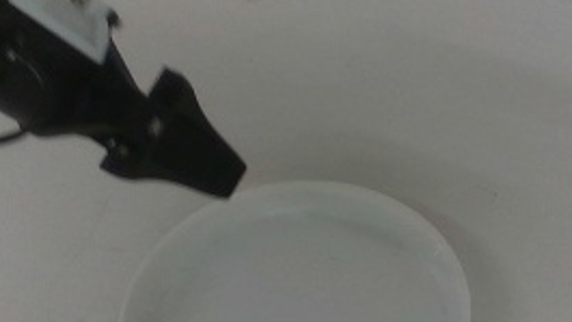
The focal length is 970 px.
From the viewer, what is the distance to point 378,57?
693 mm

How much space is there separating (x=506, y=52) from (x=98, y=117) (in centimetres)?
33.8

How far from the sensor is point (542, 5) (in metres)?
0.71

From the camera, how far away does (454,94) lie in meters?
0.66

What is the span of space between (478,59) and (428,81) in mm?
41

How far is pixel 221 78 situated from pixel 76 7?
259 mm

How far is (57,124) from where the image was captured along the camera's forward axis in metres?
0.45

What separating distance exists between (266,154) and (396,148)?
0.277 feet

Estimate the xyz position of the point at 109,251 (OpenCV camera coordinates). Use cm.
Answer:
(-10.7, 5.5, 59.5)

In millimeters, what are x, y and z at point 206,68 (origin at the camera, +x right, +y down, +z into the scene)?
(-57, -66, 707)

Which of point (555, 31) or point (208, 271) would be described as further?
point (555, 31)

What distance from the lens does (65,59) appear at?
17.18 inches

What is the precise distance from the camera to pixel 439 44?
2.284ft

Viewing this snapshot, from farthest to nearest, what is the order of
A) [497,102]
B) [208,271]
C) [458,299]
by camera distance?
[497,102] → [208,271] → [458,299]

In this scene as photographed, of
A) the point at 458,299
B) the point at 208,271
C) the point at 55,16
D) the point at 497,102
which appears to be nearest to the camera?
the point at 55,16

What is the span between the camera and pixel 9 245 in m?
0.61

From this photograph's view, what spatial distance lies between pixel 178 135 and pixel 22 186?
0.717 ft

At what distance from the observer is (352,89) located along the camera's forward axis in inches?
26.39

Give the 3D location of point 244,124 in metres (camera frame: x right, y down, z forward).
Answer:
(-0.028, -0.025, 0.661)

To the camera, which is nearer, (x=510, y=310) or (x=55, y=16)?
(x=55, y=16)

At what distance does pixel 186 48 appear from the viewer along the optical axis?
28.57 inches

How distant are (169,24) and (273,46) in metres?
0.09
